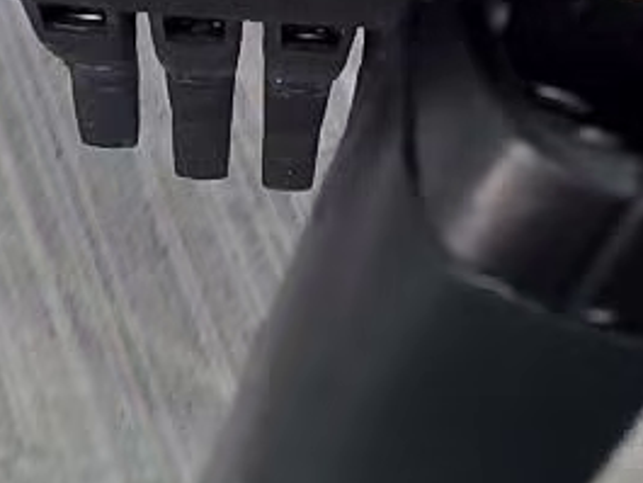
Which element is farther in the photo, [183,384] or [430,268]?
[183,384]

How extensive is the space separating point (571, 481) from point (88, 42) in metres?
0.096

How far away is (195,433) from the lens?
2.023 feet

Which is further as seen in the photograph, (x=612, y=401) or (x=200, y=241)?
(x=200, y=241)

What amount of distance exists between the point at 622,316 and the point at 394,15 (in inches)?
1.32

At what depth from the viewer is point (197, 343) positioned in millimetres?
625

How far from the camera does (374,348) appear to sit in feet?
0.201

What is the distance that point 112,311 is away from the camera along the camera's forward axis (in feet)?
2.065

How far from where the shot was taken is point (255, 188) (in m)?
0.650

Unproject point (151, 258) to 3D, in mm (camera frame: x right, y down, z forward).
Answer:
(-148, 14, 637)

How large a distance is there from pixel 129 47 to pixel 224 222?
1.713ft

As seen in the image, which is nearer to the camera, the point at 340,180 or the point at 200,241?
the point at 340,180

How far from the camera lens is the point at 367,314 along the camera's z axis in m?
0.061

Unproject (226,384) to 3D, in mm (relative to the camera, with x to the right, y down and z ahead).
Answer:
(-80, 118, 619)

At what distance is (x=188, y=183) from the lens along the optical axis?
0.650 m

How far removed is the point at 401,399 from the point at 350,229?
15mm

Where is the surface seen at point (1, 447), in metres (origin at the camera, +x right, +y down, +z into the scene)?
(-0.261, 0.166, 0.609)

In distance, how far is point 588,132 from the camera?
0.052m

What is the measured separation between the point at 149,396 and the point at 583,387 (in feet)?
1.949

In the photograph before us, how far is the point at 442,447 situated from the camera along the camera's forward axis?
0.211 feet
